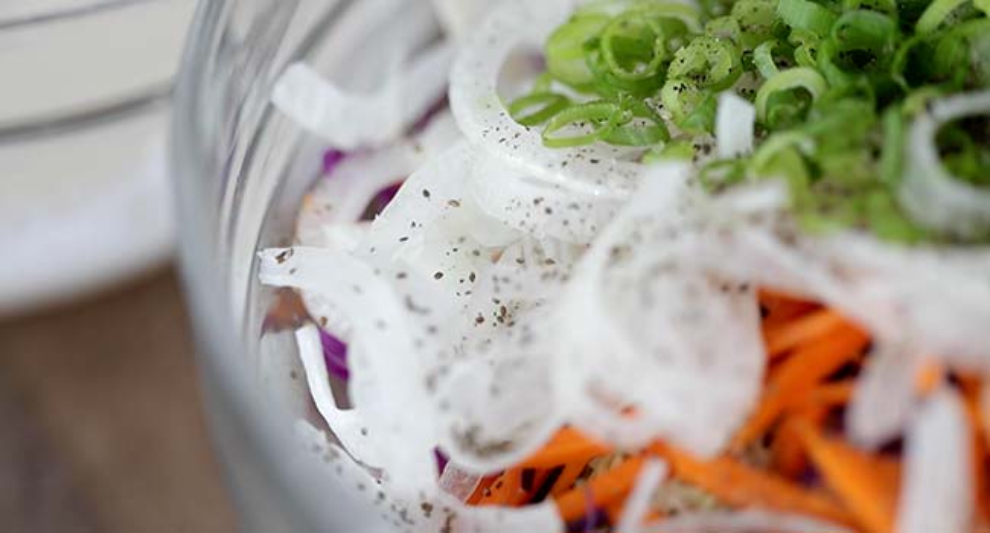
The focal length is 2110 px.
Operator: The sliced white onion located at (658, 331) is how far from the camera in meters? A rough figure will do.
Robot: That's 0.38 m.
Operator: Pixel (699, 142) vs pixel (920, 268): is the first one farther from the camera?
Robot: Yes
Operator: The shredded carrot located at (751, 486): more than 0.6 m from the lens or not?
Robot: No
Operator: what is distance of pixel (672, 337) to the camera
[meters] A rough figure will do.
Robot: It's 0.38 m away.
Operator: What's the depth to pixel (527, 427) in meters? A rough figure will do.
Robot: Around 0.40 m.
